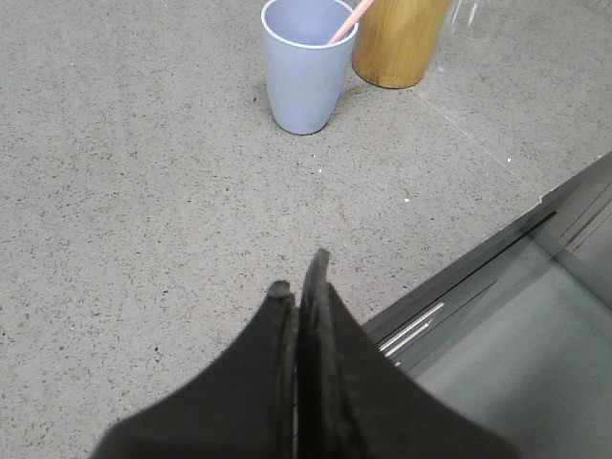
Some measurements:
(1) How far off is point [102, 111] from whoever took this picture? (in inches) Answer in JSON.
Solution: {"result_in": 17.5}
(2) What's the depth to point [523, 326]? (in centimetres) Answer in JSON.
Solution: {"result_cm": 135.1}
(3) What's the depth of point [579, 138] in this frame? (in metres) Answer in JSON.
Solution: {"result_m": 0.476}
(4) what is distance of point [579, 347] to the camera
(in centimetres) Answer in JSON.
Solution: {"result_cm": 132.9}
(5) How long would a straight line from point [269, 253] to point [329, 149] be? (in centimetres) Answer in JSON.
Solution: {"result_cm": 12.7}
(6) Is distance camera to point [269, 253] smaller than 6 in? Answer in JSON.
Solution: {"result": false}
